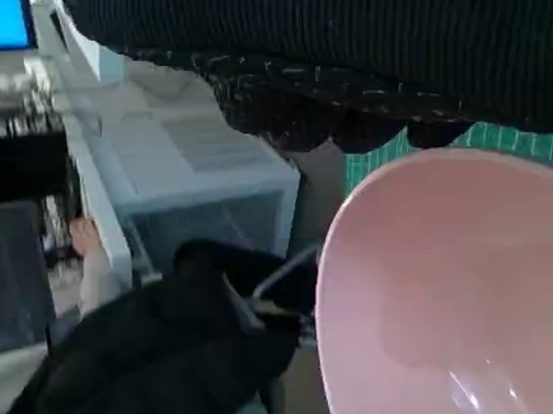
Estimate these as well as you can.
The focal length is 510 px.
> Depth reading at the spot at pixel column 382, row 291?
149 mm
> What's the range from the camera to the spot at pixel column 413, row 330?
154 mm
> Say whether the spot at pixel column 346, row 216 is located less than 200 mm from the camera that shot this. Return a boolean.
True
